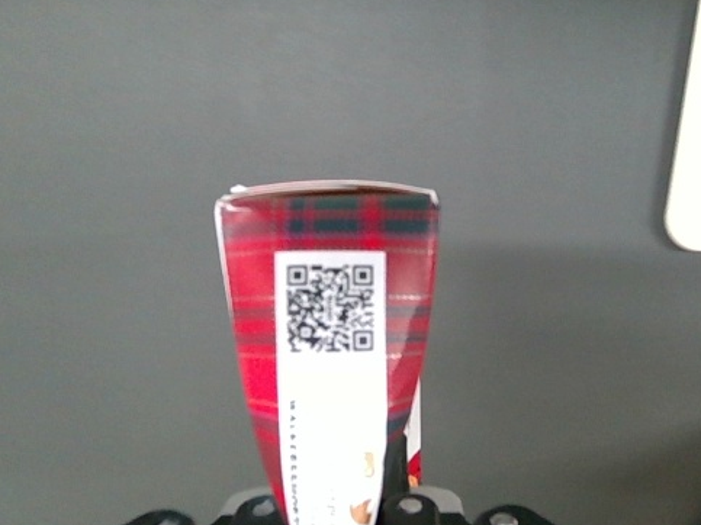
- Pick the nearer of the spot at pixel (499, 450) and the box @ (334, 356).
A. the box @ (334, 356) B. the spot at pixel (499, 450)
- A
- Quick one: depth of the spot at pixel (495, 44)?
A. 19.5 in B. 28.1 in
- A
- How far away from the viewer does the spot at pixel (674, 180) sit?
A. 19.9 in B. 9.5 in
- A
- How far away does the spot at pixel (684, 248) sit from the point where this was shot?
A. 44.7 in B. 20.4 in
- B
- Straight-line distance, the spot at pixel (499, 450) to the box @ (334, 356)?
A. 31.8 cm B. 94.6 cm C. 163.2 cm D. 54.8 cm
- D
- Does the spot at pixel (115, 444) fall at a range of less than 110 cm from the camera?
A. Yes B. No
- A
